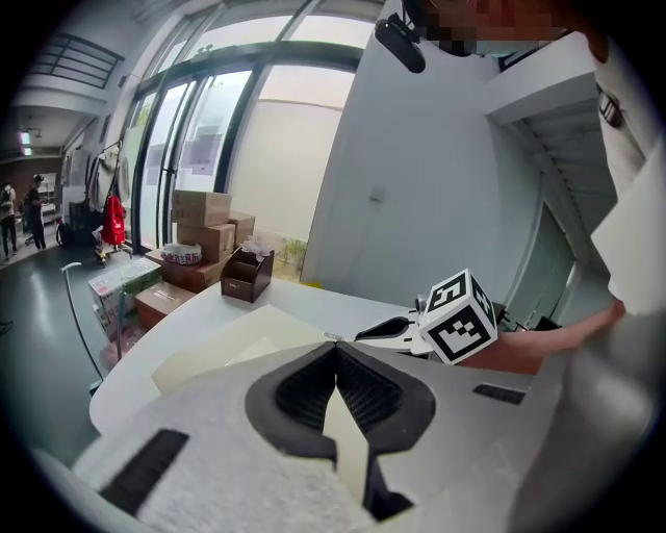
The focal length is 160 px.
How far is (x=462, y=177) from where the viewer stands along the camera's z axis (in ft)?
2.94

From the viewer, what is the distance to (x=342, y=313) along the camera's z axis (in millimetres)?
475

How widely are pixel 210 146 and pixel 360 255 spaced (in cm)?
174.9

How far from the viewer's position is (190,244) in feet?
2.12

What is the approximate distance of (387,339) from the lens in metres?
0.20

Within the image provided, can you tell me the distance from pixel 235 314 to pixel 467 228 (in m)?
1.53

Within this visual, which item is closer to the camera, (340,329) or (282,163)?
(340,329)

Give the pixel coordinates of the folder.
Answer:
(234, 350)

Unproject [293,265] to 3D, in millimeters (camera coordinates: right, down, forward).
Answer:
(-362, 2, 1458)

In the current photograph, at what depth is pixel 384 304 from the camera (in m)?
0.60

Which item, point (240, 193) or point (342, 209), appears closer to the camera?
point (342, 209)

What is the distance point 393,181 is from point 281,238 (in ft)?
3.38

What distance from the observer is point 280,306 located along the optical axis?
425 mm

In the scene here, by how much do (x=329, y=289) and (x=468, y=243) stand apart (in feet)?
3.95

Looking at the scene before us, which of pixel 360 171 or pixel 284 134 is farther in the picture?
pixel 284 134

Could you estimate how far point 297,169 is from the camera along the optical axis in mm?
1179

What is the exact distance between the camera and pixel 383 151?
0.88 metres

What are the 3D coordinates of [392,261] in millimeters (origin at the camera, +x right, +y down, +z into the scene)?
(440, -29, 1100)
